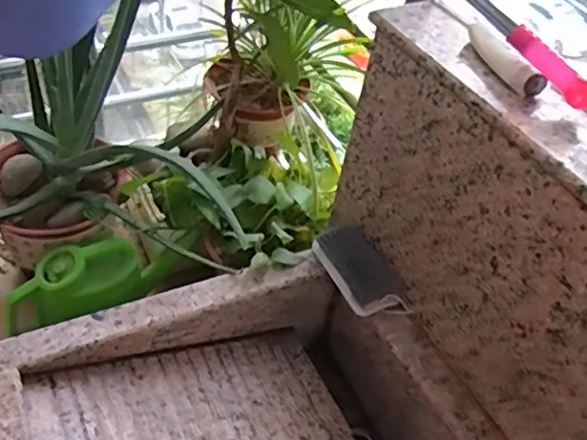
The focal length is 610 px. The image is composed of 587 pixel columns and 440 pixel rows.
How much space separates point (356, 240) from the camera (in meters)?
0.880

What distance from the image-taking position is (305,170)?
3.413ft

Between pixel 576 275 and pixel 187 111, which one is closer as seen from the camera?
pixel 576 275

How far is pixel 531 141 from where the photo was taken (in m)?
0.575

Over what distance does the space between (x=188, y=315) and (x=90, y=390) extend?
0.153 metres

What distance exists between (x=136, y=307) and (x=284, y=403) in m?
0.244

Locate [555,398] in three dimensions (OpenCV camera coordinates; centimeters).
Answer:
(26.5, 18.1, 65.2)

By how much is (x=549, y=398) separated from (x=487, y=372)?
8.9 cm

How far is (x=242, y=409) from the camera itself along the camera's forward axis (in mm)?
807

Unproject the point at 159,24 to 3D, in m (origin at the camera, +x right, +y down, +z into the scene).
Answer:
(-0.227, -0.333, 1.005)

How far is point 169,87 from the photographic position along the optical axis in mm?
1132

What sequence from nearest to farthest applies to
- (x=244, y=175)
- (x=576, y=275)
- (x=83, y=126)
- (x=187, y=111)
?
(x=576, y=275)
(x=83, y=126)
(x=244, y=175)
(x=187, y=111)

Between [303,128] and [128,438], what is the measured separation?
554mm

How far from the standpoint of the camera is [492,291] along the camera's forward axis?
26.98 inches

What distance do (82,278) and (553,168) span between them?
2.174 feet

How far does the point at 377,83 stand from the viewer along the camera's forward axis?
0.763m

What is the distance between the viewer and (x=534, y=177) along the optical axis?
0.593 meters

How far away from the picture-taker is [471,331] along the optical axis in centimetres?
74.3

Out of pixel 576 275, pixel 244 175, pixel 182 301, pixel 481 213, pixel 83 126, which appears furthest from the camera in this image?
pixel 244 175

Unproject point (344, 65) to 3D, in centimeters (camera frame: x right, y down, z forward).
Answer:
(8.5, -26.2, 103.4)

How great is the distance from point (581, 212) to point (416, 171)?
0.715 feet

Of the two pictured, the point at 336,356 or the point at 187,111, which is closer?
the point at 336,356

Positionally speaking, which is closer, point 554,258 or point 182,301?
point 554,258
